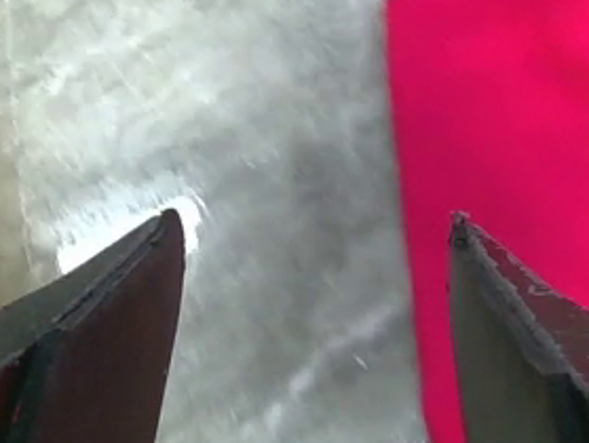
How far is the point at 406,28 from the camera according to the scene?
8.57 inches

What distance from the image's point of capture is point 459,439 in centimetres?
22.8

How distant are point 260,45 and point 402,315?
0.083 meters

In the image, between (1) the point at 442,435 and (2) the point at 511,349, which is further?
(1) the point at 442,435

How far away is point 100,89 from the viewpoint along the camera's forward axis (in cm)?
22.3

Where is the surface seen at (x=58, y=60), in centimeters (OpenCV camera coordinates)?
(-6.3, -4.4, 22.3)

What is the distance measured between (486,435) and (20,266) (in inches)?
6.06

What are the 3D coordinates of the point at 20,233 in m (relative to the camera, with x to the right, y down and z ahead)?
(-0.073, 0.003, 0.228)

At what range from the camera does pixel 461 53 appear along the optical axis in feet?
0.713

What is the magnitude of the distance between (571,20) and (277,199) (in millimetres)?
92

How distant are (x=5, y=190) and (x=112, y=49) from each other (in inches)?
1.88

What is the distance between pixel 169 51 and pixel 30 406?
152 millimetres

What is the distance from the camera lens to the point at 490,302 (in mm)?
106

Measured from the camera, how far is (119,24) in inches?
8.73

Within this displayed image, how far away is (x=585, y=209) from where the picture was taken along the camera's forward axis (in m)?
0.220

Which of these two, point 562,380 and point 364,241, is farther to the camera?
point 364,241

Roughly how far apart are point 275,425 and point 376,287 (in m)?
0.046

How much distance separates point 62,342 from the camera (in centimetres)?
9.3

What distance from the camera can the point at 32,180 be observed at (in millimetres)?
226

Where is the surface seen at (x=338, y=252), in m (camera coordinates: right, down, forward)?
(0.012, 0.008, 0.226)

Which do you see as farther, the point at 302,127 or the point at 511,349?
the point at 302,127
